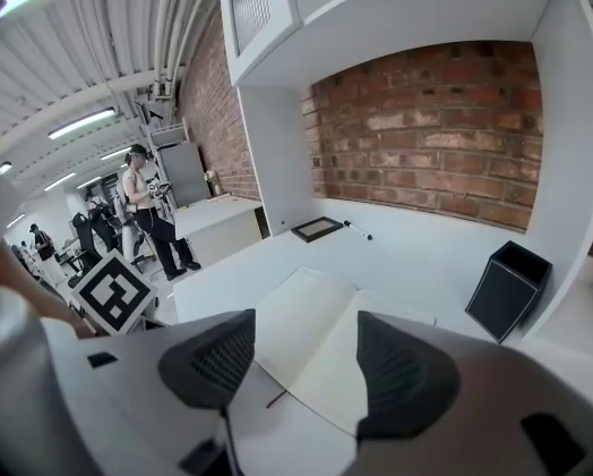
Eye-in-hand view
Question: Camera distance of the spot at (205,200) in inches? Number only.
Answer: 73.3

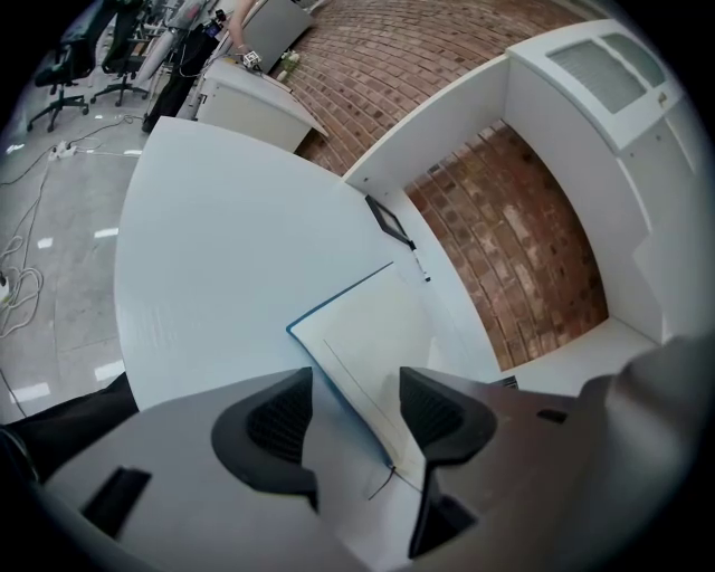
Question: Camera distance of the spot at (220,296) in inches? Number only.
Answer: 3.6

